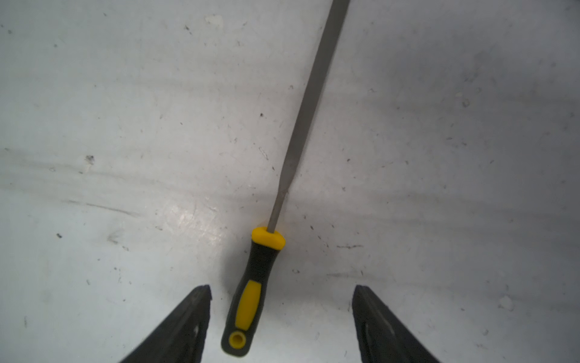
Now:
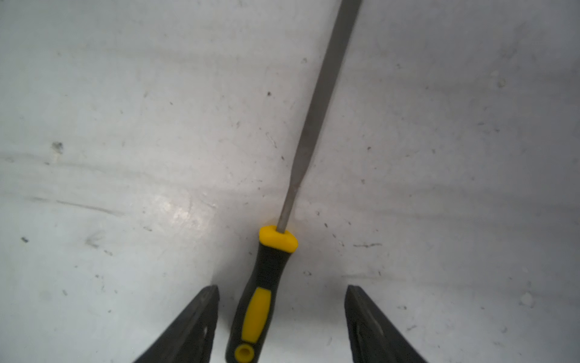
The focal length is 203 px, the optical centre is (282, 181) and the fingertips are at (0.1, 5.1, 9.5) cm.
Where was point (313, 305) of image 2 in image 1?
[301, 301]
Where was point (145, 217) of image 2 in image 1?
[157, 218]
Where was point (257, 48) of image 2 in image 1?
[252, 78]
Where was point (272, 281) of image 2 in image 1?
[261, 274]
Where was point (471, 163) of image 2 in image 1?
[443, 173]
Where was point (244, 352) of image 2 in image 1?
[237, 339]
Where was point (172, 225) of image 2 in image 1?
[179, 225]
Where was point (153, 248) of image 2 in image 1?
[162, 245]
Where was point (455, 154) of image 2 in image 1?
[427, 165]
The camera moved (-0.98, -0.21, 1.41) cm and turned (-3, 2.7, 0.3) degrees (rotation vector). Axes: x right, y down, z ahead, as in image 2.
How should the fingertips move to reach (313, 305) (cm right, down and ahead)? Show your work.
Same point in image 1: (301, 301)
Lens distortion: small
Without the rotation = (301, 301) rotated by (3, -2.7, -0.3) degrees = (292, 287)
Parallax in x = 292 - 313 = -21 px
Pixels from centre = 292 - 282 = 10 px
Depth = (focal length * move right - pixels from centre * move ahead) / parallax = (203 * (-0.98) - 10 * 1.41) / (-21) = (-198.94 - 14.1) / (-21) = -213.04 / (-21) = 10.1 cm
Right of the camera ≈ 1.5 cm
Down from the camera ≈ 5.7 cm
From the fingertips = (right, down, depth) - fingertips = (1.5, 5.7, 10.1) - (0.1, 5.1, 9.5) = (1.4, 0.6, 0.6) cm
Is that point where the fingertips would close? yes
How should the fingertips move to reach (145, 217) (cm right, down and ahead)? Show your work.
Same point in image 1: (157, 218)
Lens distortion: small
Without the rotation = (157, 218) rotated by (3, -2.7, -0.3) degrees = (145, 209)
Parallax in y = 209 - 217 = -8 px, too small to triangulate
Depth by eye ≈ 9.0 cm
Right of the camera = (x - centre x) * depth / focal length = (145 - 282) * 9.0 / 203 = -6.1 cm
Down from the camera = (y - centre y) * depth / focal length = (217 - 181) * 9.0 / 203 = 1.6 cm
From the fingertips = (right, down, depth) - fingertips = (-6.1, 1.6, 9.0) - (0.1, 5.1, 9.5) = (-6.2, -3.5, -0.5) cm
Is that point where the fingertips would close? no
